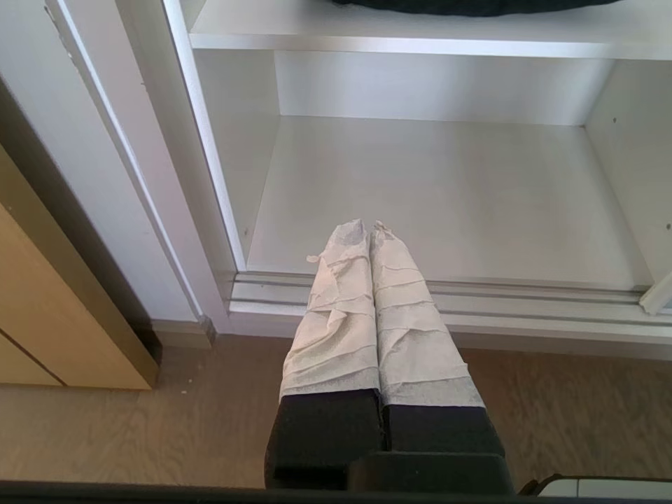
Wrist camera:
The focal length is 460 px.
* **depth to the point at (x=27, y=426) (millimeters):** 815
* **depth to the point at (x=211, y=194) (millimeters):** 734
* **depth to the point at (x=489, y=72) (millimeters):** 1110
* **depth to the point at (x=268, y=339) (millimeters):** 915
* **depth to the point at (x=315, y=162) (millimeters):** 1124
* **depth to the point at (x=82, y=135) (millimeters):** 482
